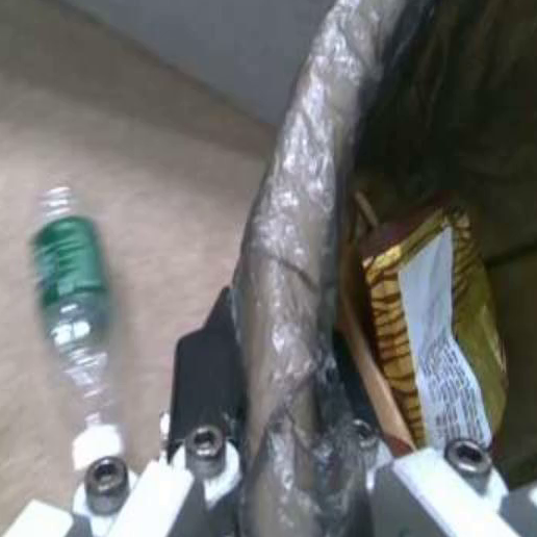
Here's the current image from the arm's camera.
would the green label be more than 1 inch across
Yes
